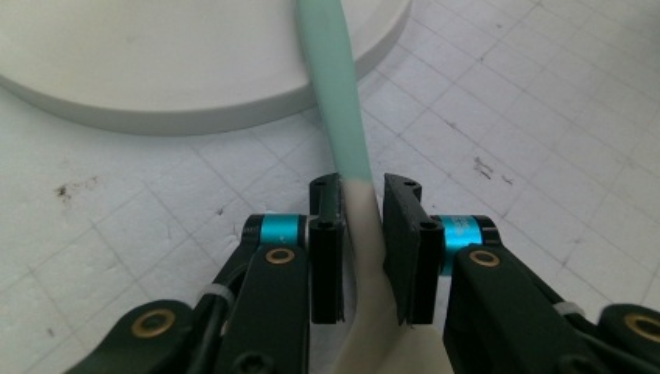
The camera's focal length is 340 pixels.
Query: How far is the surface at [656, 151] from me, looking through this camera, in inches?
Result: approx. 5.3 in
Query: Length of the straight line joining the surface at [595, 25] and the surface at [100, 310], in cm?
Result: approx. 24.1 cm
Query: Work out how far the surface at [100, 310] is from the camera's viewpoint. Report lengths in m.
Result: approx. 0.095 m
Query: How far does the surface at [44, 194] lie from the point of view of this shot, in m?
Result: approx. 0.109 m
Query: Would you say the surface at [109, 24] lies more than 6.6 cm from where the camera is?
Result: yes
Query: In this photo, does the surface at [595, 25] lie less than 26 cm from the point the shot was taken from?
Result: yes
